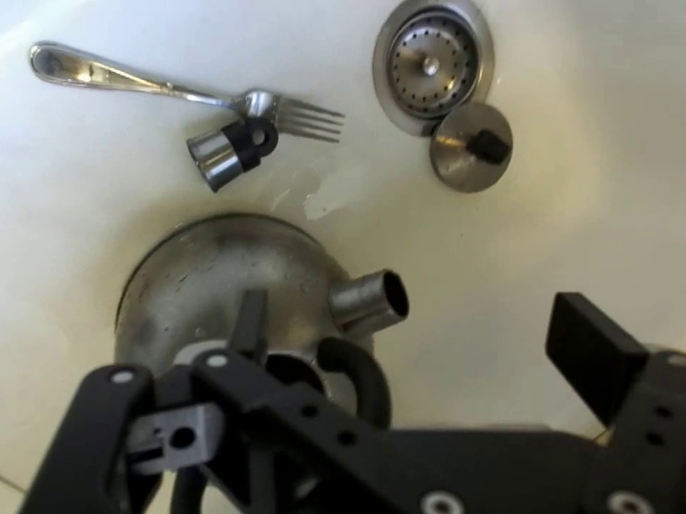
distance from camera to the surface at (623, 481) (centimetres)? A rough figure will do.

8 centimetres

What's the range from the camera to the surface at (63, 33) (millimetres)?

330 millimetres

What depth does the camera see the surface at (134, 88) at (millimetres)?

354 millimetres

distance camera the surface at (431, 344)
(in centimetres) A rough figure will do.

51 centimetres

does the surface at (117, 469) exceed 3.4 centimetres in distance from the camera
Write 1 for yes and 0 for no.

1

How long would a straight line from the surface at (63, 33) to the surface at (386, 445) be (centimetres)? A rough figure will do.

36 centimetres

